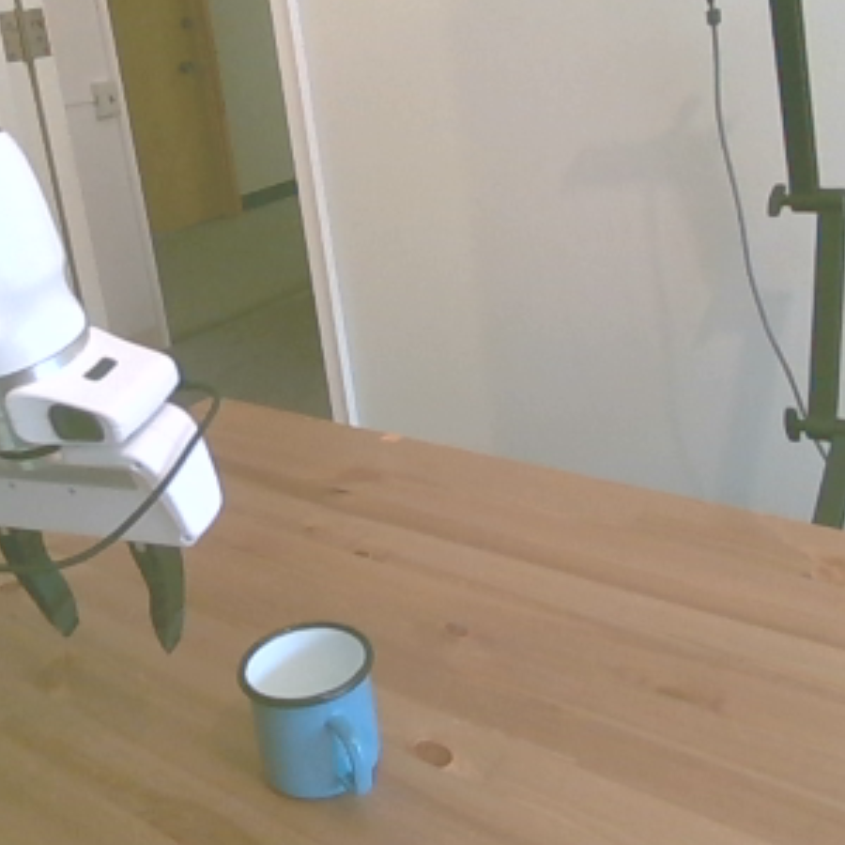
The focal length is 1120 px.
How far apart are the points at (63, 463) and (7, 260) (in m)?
0.14
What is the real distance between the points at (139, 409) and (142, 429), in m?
0.02
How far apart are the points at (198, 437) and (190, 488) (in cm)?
3.0
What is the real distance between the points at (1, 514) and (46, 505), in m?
0.04
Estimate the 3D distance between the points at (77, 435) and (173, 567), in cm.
12.9
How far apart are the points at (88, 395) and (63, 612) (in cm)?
21.0
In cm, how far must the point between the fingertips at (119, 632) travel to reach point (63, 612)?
4.0
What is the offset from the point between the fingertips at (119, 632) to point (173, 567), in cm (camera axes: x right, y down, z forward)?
4.2, -5.2, -3.9
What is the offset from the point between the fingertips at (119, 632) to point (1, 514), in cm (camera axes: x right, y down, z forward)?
-6.3, -8.6, -4.2
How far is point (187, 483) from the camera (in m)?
0.63
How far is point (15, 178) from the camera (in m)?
0.59
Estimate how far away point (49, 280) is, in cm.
60.8
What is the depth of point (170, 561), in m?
0.69
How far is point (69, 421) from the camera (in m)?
0.61
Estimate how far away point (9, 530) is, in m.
0.70
